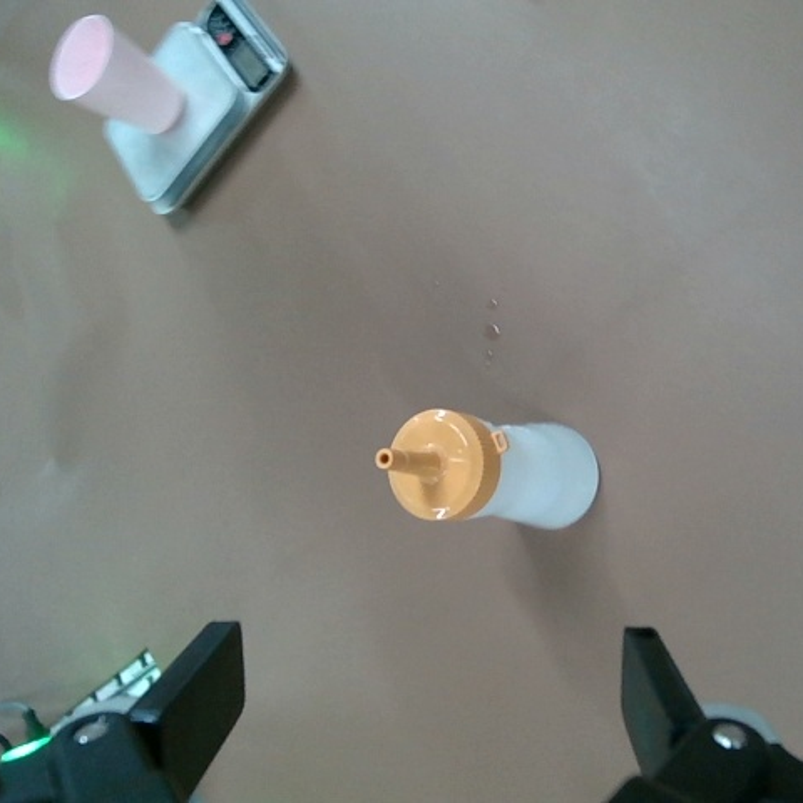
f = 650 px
Question: Could a parallel gripper set to 4.6 centimetres close around the cup near (x=109, y=74)?
Answer: no

Question: Is the cup near (x=109, y=74) or is the bottle near (x=509, y=470) the farther one from the camera?
Answer: the cup

